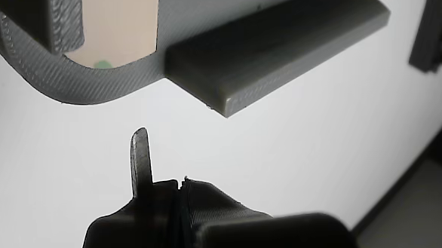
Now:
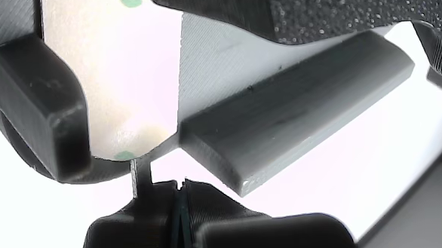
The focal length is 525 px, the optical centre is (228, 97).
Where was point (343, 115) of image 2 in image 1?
[321, 49]
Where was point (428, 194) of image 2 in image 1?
[418, 189]
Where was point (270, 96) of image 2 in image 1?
[249, 29]
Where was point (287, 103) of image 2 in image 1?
[266, 35]
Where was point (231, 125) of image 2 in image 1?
[213, 51]
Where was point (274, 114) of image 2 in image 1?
[254, 44]
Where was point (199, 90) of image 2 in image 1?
[182, 17]
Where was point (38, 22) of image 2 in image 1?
out of view
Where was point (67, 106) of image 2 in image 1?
out of view
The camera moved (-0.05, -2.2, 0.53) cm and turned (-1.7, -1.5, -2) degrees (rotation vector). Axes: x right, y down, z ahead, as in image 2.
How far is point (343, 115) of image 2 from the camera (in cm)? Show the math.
Match in image 1: (321, 49)
Lens distortion: small
With the camera's turn undone = (321, 49) rotated by (1.7, 1.5, 2) degrees = (337, 37)
Parallax in y = 37 - 115 = -78 px
Pixels from centre = 37 - 97 = -60 px
Depth = (focal length · move down - pixels from centre · move ahead) / parallax = (525 · (-2.2) - (-60) · 0.53) / (-78) = (-1155 - (-31.8)) / (-78) = -1123.2 / (-78) = 14.4 cm
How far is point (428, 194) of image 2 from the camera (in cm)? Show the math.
Match in image 1: (418, 189)
Lens distortion: too large to triangulate
Depth by eye ≈ 88.1 cm
